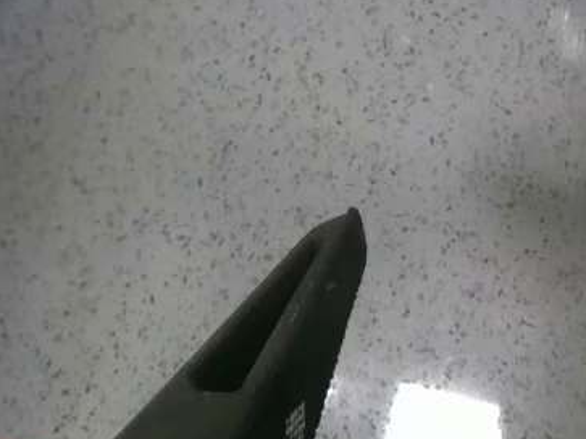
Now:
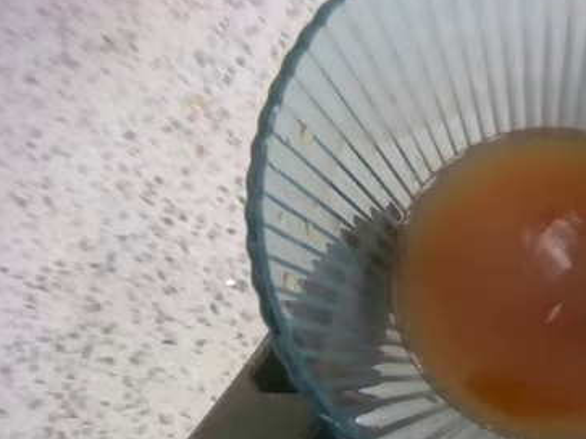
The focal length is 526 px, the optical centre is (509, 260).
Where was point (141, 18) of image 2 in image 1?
out of view
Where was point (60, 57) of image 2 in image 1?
out of view
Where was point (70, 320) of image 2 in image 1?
out of view
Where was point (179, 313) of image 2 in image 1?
out of view
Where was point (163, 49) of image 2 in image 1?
out of view
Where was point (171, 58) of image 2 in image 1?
out of view
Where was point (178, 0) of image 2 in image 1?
out of view
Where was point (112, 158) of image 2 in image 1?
out of view
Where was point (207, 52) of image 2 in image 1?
out of view
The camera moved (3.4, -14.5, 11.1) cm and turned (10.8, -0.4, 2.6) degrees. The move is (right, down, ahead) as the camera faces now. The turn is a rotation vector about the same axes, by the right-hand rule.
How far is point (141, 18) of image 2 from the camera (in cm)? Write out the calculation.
Match in image 1: out of view, so can't triangulate
Estimated depth ≈ 21.9 cm
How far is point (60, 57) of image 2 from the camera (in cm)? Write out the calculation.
Match in image 1: out of view, so can't triangulate
Estimated depth ≈ 21.7 cm
